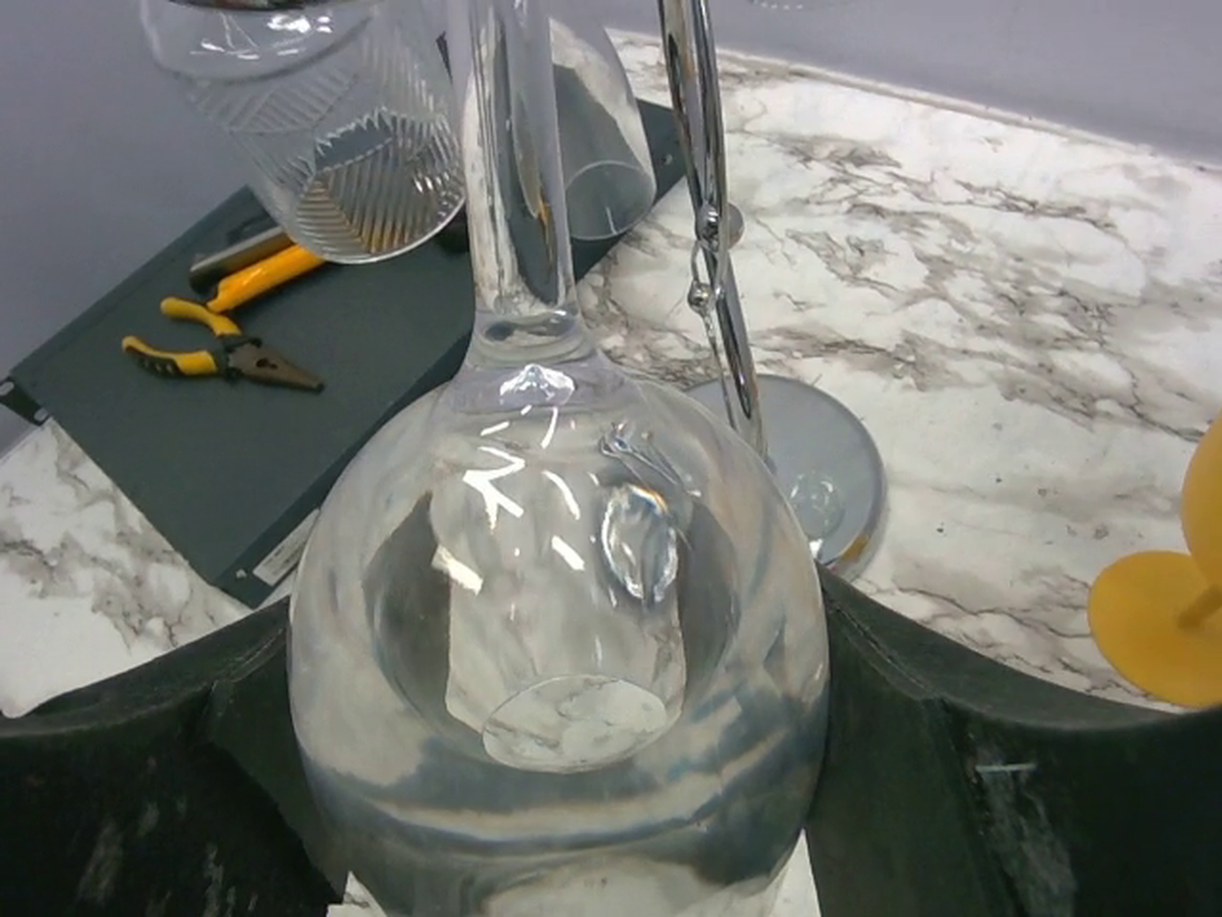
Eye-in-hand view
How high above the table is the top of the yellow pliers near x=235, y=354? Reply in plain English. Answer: Measured up from the table, the highest point of the yellow pliers near x=235, y=354 is at 5.7 centimetres.
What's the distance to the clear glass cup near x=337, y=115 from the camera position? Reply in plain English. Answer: The clear glass cup near x=337, y=115 lies at roughly 18.6 centimetres from the camera.
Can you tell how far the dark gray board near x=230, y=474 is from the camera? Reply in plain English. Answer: The distance between the lens and the dark gray board near x=230, y=474 is 44.1 centimetres.
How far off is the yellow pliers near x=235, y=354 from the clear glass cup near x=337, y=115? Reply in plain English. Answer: Measured point to point, the clear glass cup near x=337, y=115 and the yellow pliers near x=235, y=354 are 34.3 centimetres apart.
